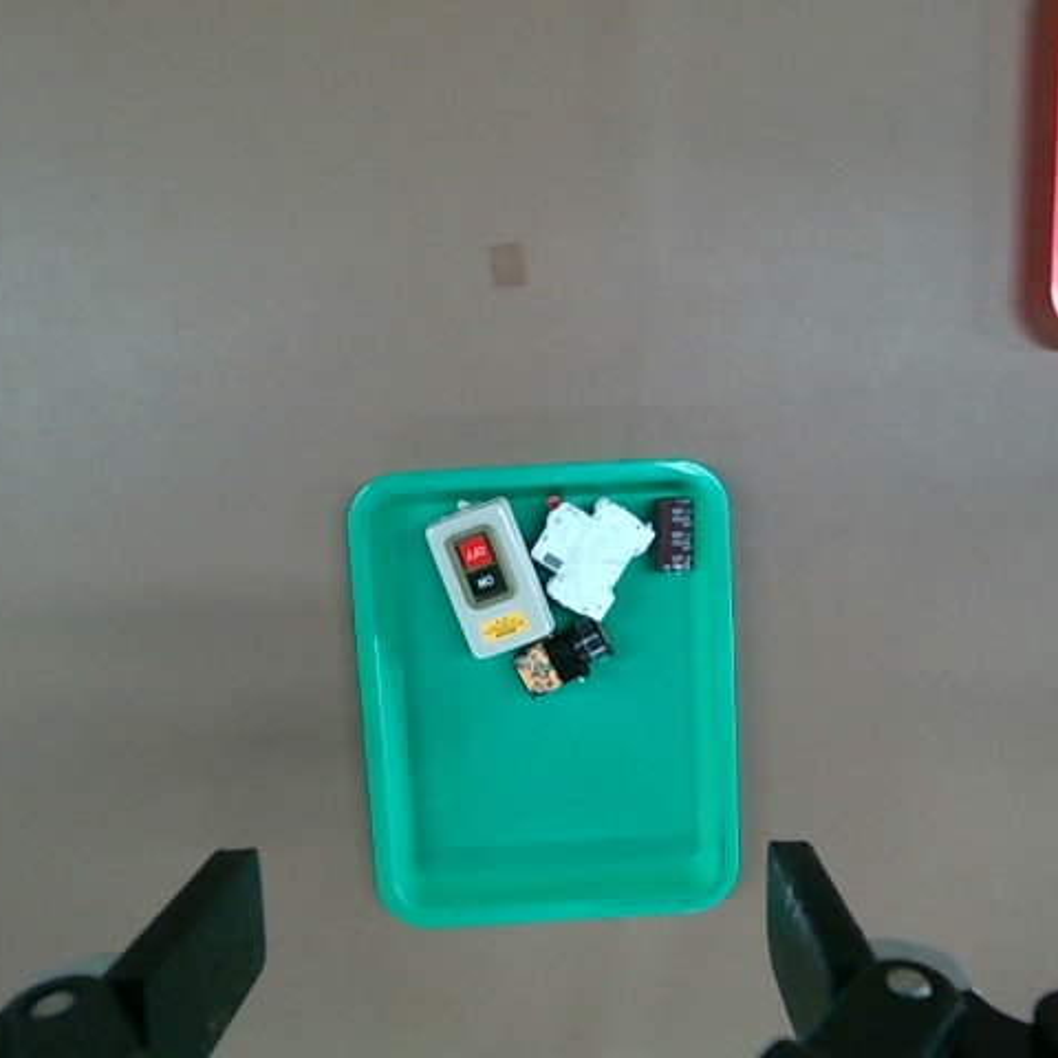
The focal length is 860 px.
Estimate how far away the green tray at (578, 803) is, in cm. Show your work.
Real span ≈ 33.1 cm
Opposite edges: (535, 465), (559, 918)
Apparent span = √((559 - 535)² + (918 - 465)²) = 454 px
Depth = focal length · real span / apparent span = 860 · 33.1 / 454 = 62.7 cm
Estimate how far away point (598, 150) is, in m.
0.587
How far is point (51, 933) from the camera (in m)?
0.648
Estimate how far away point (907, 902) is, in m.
0.660
